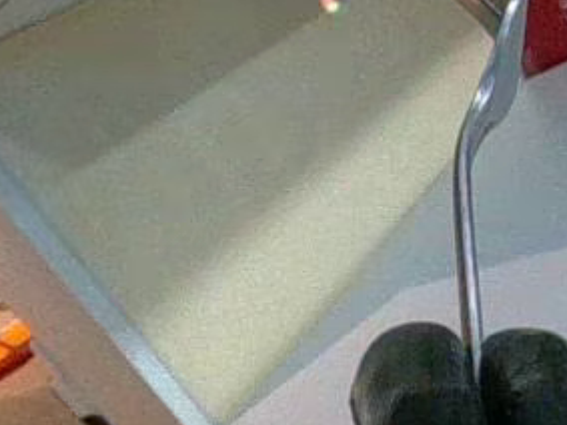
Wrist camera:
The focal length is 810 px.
* **point <85, 235> depth (from camera) (centimetres):** 52.7
* **depth to point <219, 329> (centimetres):** 56.3
* **farther target (point <17, 69>, point <441, 343>):** point <17, 69>
* **measured depth of point <187, 295> (centimetres):** 55.7
* **point <53, 119> z distance from camera (centimetres):** 53.1
* **estimated 3D distance, point <217, 309> to point <187, 295> (centimetres):** 2.4
* **point <217, 309> distance from viewpoint (centimetres):** 56.6
